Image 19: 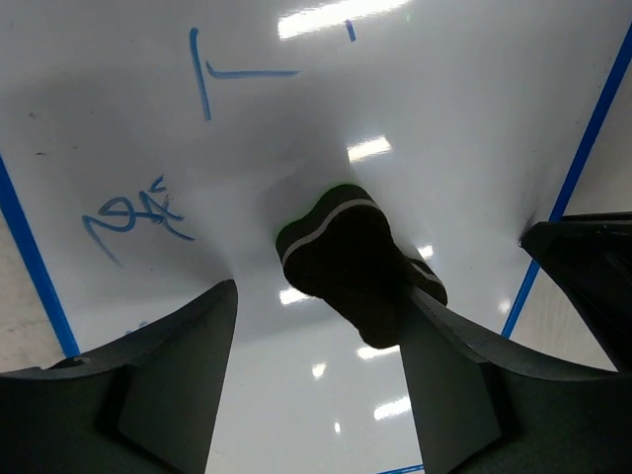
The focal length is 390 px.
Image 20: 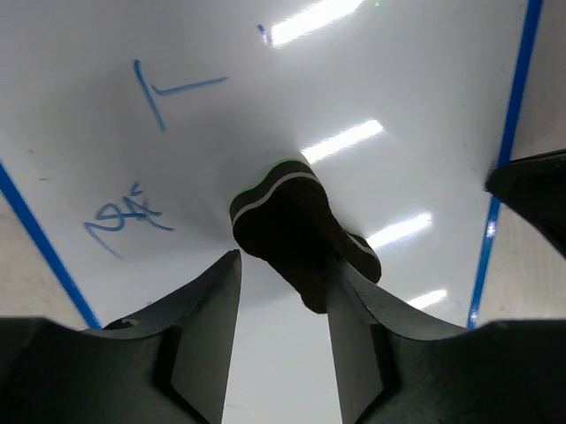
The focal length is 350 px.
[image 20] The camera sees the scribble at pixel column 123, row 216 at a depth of 0.147 m.
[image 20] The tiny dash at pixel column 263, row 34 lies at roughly 0.120 m from the camera.
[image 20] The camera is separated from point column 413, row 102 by 0.140 m.
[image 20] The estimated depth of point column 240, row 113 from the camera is 0.132 m.
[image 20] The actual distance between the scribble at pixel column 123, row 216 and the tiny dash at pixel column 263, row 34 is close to 0.093 m.
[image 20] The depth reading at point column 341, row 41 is 0.124 m.
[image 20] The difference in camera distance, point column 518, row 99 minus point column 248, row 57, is 0.023 m.
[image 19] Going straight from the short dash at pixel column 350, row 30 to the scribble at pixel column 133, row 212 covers 0.093 m.
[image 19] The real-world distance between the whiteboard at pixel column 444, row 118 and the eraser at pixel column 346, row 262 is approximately 0.062 m.
